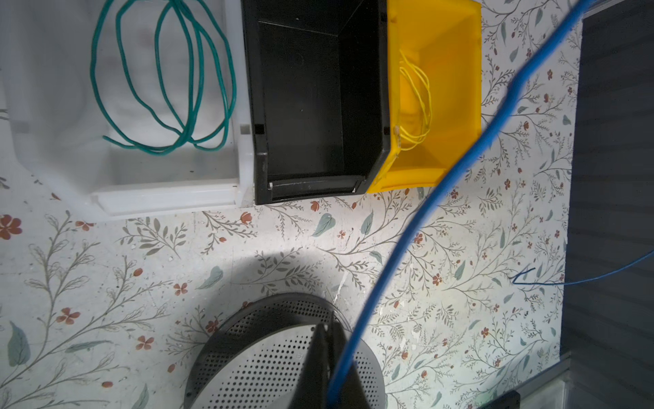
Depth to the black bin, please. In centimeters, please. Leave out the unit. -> 16
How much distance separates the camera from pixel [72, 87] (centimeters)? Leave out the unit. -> 15
